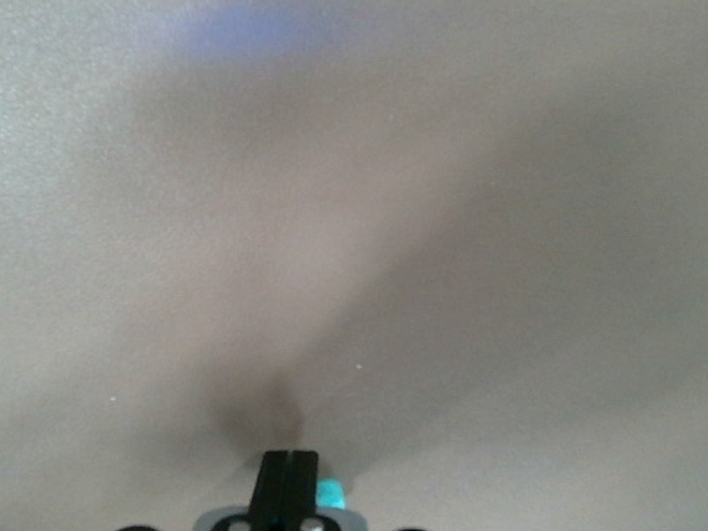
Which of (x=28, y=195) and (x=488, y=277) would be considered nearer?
(x=28, y=195)

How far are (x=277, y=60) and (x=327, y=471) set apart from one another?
0.113 meters

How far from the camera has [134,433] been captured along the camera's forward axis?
0.151 m

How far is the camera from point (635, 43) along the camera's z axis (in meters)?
0.141

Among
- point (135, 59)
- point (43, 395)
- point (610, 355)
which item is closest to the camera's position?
point (135, 59)

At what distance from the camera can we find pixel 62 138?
125 mm

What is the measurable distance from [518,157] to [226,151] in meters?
0.072

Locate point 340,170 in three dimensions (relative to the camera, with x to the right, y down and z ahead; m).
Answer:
(-0.003, -0.023, 0.138)

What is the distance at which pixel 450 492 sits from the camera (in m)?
0.175

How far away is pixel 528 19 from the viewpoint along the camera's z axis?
135 mm

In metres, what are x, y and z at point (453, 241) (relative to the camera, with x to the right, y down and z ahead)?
(0.026, -0.006, 0.149)

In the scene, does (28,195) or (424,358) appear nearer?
(28,195)

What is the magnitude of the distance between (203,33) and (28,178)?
5.2 centimetres

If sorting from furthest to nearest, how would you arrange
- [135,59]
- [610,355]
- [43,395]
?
1. [610,355]
2. [43,395]
3. [135,59]

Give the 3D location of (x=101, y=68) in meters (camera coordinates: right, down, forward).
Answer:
(-0.055, -0.043, 0.123)

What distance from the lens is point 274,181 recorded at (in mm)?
136

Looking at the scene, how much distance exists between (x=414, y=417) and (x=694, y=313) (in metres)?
0.087

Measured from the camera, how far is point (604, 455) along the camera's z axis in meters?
0.181

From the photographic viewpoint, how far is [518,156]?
145 mm

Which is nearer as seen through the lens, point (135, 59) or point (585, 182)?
point (135, 59)

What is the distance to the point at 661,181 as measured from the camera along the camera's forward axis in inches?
6.04

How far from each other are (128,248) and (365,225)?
0.059m
